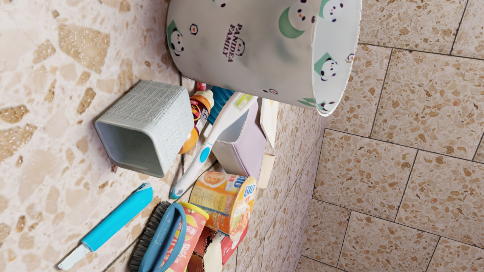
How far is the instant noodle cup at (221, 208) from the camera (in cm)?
79.8
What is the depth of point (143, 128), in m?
0.451
